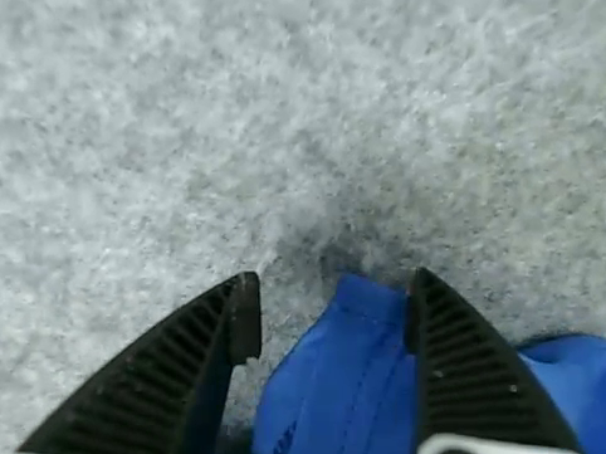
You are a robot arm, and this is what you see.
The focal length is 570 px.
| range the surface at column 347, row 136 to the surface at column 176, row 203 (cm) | 4 |
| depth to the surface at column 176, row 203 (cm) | 13 |
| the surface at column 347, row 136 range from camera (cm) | 12 |
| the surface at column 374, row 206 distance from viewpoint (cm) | 13 |
